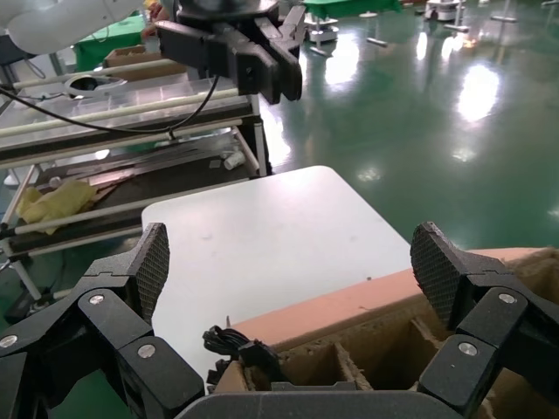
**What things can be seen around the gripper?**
Cardboard box with dividers, white tabletop, black cable, metal-framed cart, yellow cloth or bag, another robot arm

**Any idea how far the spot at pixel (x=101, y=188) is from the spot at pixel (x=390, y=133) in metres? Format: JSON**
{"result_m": 2.34}

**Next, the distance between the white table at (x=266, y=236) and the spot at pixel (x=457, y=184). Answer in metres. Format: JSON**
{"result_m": 2.04}

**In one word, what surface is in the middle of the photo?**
Table

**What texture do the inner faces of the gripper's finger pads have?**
They have a fine, bumpy grid-like texture.

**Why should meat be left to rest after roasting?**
Resting helps the meat keep its juices when it is cut.

